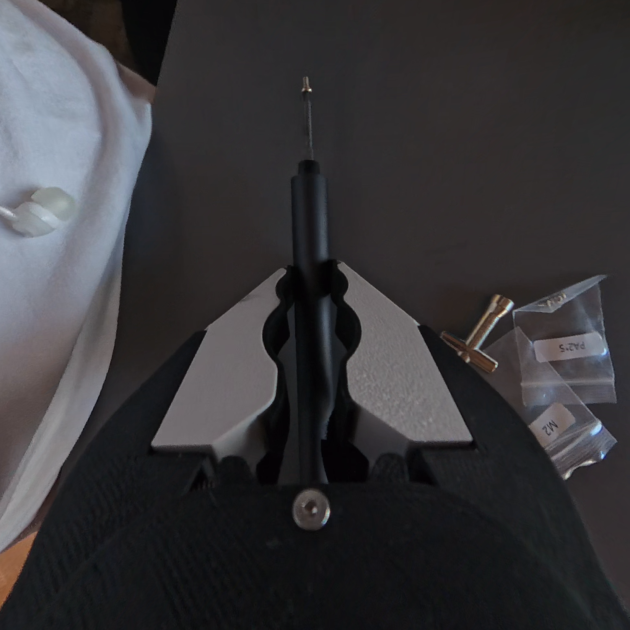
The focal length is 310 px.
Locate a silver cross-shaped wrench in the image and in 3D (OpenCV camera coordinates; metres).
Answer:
(477, 332), at (0.075, 0.007, 0.141)

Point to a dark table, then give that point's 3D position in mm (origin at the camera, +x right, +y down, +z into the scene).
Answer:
(466, 86), at (75, -114, 145)

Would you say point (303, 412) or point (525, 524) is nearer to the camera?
point (525, 524)

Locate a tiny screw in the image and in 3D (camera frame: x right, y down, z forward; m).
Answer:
(305, 83), at (-0.005, -0.120, 0.150)

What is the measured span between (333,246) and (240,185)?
59 mm

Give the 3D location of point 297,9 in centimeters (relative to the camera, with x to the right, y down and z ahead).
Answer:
(-0.9, -16.1, 15.0)

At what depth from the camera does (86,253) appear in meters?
0.128

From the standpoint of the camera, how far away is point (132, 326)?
0.536 feet

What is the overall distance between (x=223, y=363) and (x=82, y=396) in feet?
0.380

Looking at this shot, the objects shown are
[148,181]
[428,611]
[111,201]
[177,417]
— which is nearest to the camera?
[428,611]

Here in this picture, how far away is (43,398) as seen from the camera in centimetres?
12.1

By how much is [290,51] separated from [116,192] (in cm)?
11.4

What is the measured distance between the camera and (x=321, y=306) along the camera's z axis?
5.30 inches

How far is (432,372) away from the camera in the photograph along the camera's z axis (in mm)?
81

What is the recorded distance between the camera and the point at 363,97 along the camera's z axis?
14.9 cm

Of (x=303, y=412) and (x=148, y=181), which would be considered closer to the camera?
(x=303, y=412)

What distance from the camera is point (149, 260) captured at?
161 millimetres

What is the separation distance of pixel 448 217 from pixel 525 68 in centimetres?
8.1

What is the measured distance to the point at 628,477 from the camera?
144 millimetres

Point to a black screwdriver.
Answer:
(310, 229)

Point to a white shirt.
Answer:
(49, 111)

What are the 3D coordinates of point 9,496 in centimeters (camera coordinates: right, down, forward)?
(-11.2, 6.6, 11.9)

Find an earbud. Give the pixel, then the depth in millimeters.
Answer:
[42, 211], 112 millimeters
